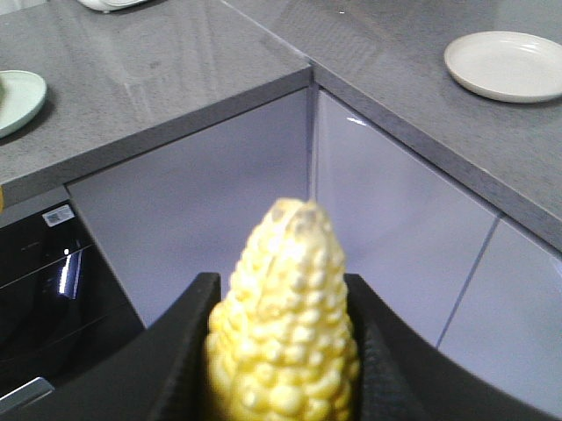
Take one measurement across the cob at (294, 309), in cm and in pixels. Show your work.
Physical span ≈ 2.9 cm
Edge pixels: (212, 309), (348, 309)
Span in pixels = 348 − 212 = 136 px
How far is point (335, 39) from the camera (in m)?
0.85
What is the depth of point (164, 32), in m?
0.95
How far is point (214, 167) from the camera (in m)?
0.84
